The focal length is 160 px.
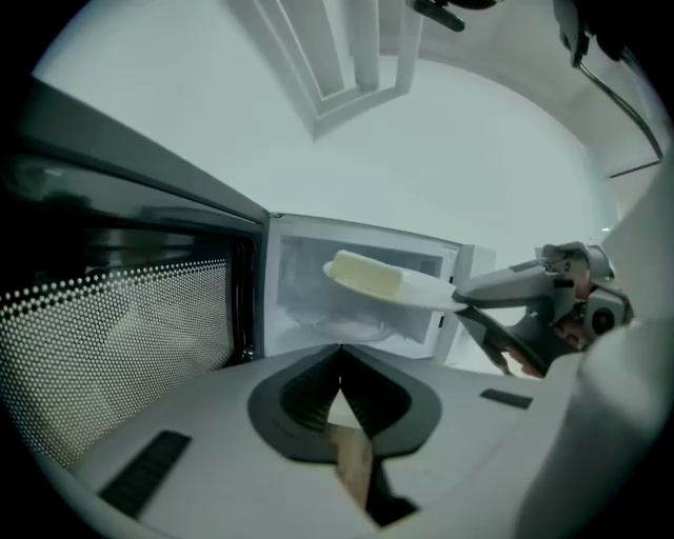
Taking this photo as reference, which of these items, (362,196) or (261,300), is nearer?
(261,300)

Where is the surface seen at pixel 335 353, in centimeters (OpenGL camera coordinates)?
(-0.1, -5.5, -9.6)

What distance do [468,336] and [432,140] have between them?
2.846 ft

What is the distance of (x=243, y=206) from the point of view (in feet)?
0.425

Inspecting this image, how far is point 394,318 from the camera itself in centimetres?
38.4

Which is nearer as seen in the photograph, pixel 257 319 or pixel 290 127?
pixel 257 319

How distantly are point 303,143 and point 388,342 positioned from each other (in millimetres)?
870

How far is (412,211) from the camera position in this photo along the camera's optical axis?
58.1 centimetres

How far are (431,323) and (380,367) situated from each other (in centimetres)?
25.1

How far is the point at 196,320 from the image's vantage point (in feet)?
0.342

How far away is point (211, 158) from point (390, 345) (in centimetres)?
55.1

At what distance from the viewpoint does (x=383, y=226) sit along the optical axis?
0.763 ft

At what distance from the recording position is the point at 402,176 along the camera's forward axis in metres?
0.599

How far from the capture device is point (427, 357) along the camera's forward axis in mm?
274

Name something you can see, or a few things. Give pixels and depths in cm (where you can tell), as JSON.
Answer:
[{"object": "food", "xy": [369, 276], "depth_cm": 11.4}, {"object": "dark-windowed door", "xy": [126, 326]}]

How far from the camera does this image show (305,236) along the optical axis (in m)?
0.225

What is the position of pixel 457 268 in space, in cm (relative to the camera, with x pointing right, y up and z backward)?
(22.2, -0.2, -25.5)

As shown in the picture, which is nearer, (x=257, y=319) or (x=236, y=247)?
(x=236, y=247)
